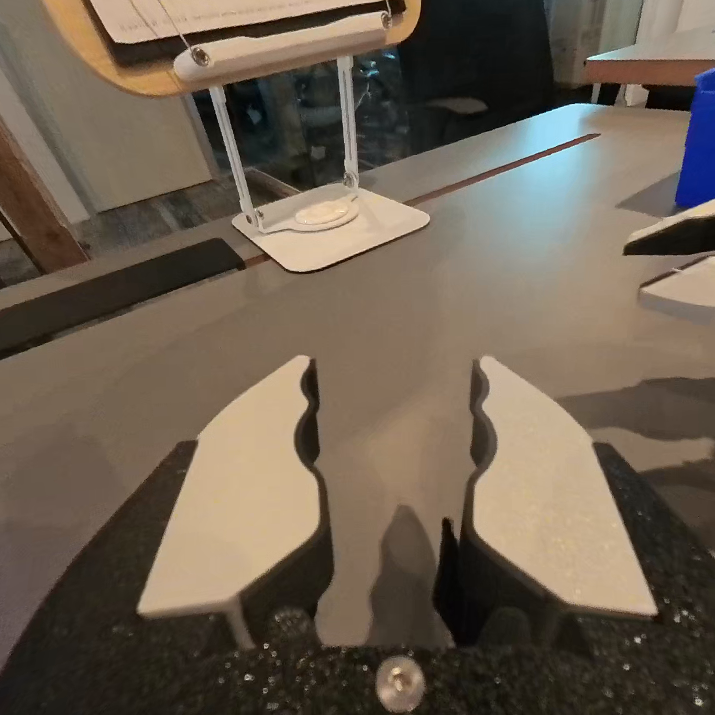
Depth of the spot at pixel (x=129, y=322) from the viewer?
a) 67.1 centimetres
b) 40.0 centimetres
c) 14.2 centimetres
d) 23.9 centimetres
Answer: b
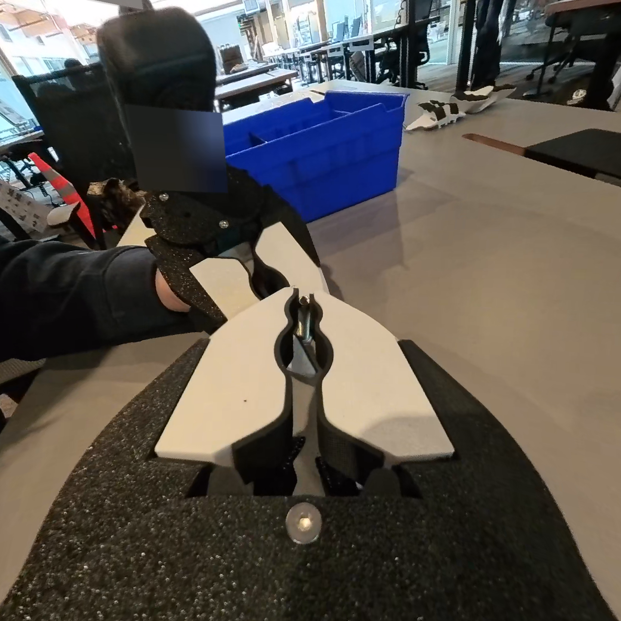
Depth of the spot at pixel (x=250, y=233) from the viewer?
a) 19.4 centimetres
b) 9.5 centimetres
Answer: a
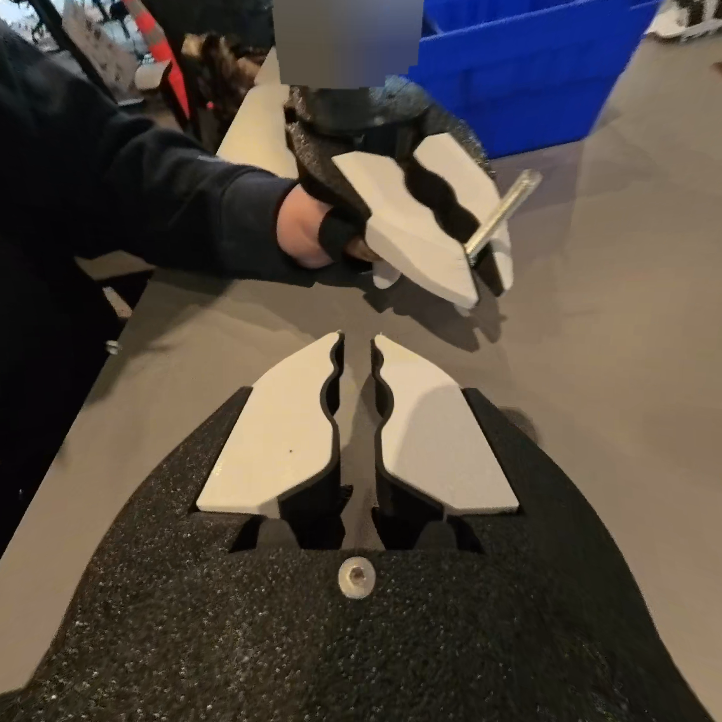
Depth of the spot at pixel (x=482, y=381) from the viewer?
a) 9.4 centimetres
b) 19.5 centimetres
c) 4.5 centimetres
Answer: b
